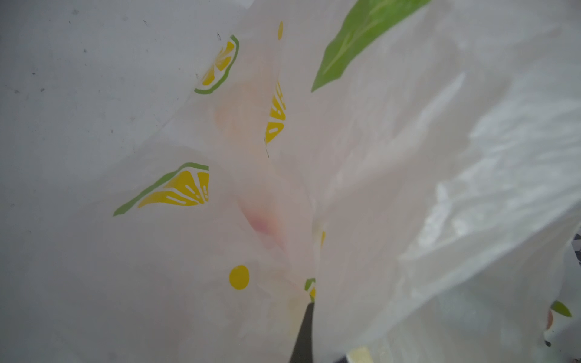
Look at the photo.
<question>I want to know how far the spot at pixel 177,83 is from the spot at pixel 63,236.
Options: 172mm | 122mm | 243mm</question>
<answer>172mm</answer>
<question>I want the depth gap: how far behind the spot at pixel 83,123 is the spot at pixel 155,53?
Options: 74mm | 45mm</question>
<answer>45mm</answer>
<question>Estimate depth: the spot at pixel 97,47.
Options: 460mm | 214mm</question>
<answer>214mm</answer>
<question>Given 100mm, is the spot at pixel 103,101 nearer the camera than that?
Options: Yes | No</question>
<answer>No</answer>
